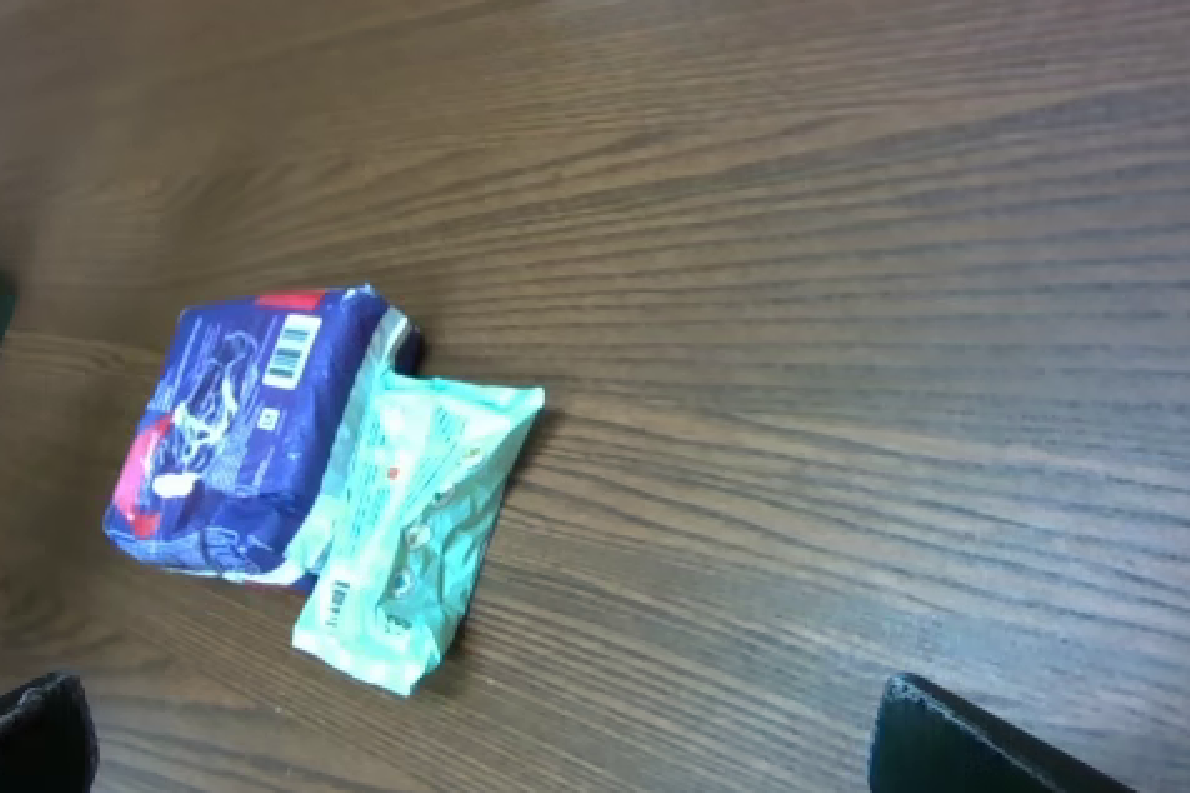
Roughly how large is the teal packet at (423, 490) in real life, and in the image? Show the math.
Real size ≈ 12.1 cm
Endpoints: (353, 677), (464, 384)
Apparent size = √((464 − 353)² + (677 − 384)²) = 313 px
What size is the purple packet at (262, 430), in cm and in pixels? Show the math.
Real size ≈ 12.8 cm
Endpoints: (207, 573), (317, 291)
Apparent size = √((317 − 207)² + (573 − 291)²) = 303 px
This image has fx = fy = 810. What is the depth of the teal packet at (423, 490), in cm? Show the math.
Depth = focal length × real size ÷ apparent size = 810 × 12.1 ÷ 313 = 31.3 cm
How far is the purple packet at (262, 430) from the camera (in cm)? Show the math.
Depth = focal length × real size ÷ apparent size = 810 × 12.8 ÷ 303 = 34.2 cm
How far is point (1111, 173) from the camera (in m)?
0.247
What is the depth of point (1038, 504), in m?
0.232
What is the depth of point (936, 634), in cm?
23.6
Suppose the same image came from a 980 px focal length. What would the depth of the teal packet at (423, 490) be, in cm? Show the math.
Depth = focal length × real size ÷ apparent size = 980 × 12.1 ÷ 313 = 37.9 cm
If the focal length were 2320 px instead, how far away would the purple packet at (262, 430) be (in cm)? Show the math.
Depth = focal length × real size ÷ apparent size = 2320 × 12.8 ÷ 303 = 98.0 cm
